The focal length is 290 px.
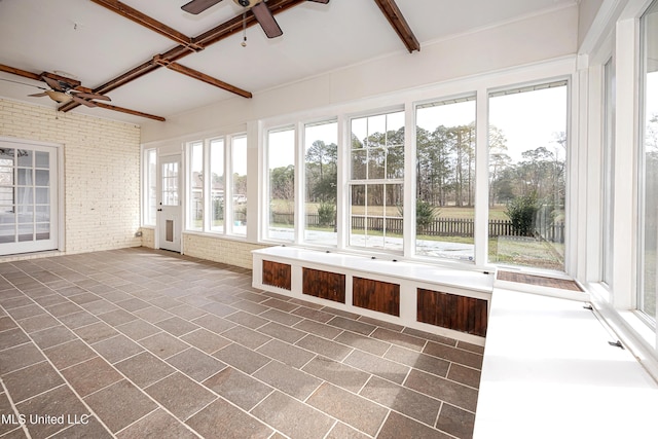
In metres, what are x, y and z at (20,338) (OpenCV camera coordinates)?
(-2.69, 1.04, 2.57)

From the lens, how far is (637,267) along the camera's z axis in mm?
1770

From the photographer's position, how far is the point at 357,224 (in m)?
4.19

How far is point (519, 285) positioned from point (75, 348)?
375cm

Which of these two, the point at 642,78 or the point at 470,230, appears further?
the point at 470,230

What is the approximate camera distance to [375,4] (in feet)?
9.05

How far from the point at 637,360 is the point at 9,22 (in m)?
5.80

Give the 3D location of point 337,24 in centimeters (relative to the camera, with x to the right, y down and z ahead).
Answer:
(9, -204, 308)

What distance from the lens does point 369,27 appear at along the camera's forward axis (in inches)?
123

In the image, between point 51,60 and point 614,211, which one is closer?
point 614,211

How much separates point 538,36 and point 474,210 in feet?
5.75

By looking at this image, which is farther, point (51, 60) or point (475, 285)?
point (51, 60)

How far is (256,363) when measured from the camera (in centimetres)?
226

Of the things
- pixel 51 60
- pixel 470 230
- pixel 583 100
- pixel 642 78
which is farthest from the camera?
pixel 51 60

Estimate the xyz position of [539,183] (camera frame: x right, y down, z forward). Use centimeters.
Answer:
(212, -36, 297)

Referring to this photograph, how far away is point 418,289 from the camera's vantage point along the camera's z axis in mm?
2898

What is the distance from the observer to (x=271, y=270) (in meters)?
4.05

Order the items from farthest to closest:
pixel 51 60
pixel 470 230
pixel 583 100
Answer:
pixel 51 60
pixel 470 230
pixel 583 100

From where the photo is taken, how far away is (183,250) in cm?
649

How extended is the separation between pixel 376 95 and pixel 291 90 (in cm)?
152

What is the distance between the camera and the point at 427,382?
204 centimetres

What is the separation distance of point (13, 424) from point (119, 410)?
0.52m

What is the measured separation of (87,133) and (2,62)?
2604 millimetres
